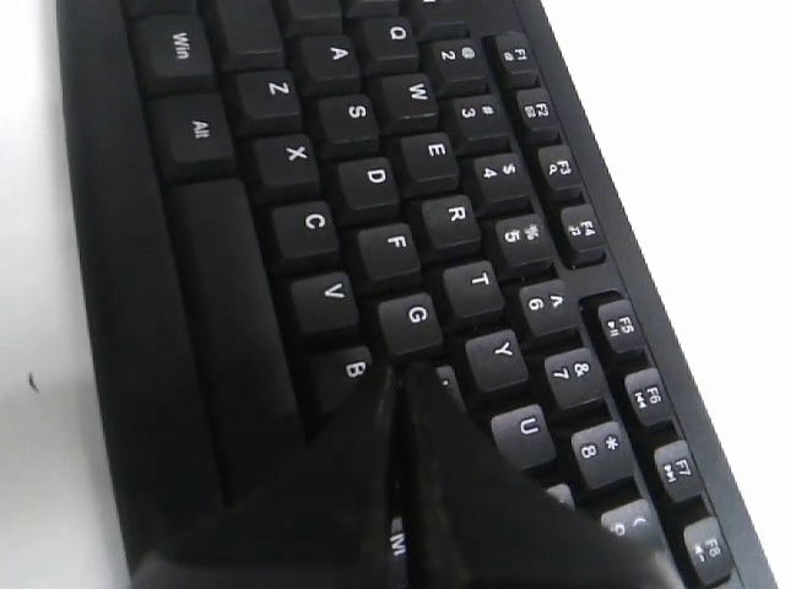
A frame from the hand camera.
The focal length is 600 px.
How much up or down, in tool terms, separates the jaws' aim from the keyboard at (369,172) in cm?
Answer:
Around 4.2 centimetres up, I think.
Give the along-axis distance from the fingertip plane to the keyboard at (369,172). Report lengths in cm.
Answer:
5.6 centimetres ahead.
